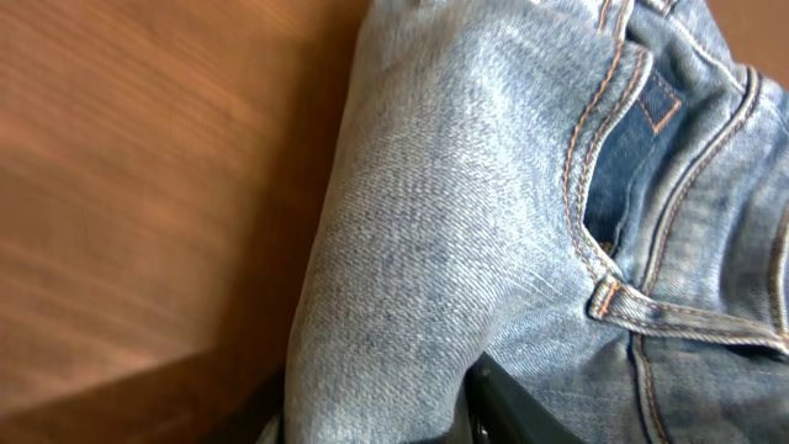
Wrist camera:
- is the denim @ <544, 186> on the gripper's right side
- Yep.
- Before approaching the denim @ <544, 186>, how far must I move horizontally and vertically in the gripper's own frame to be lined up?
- Aligning the claw with the denim @ <544, 186> in the tool frame takes 0.041m right and 0.033m up.
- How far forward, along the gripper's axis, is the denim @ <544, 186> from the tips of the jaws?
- Moving straight along its axis, the tool tip reaches the level of the denim @ <544, 186> after 0.032m.
